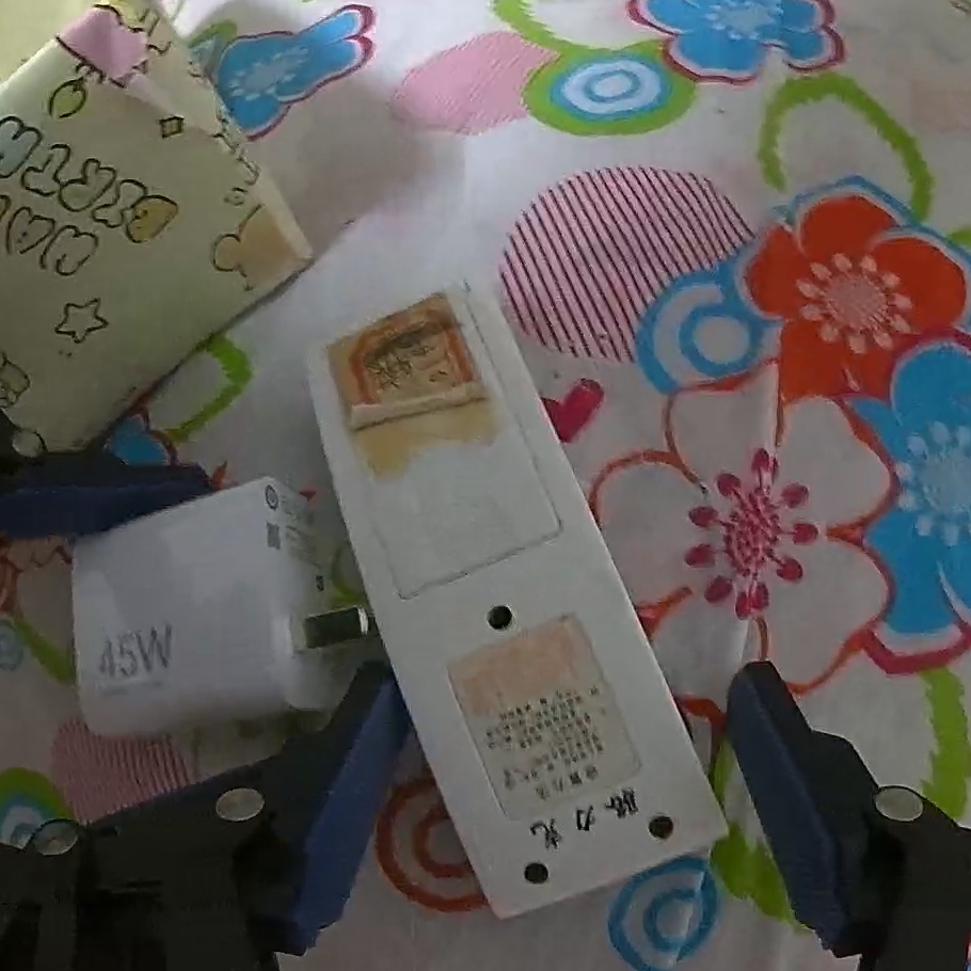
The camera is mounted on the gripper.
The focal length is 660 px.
Q: Suppose a fan blew on the charger from the side that faces away from the centre of the picture. Which way would it get pushed, left or right?
A: Right
Q: If a pointer landed on the charger when it was meant for the power strip, which direction would correct it, left or right?
A: Right
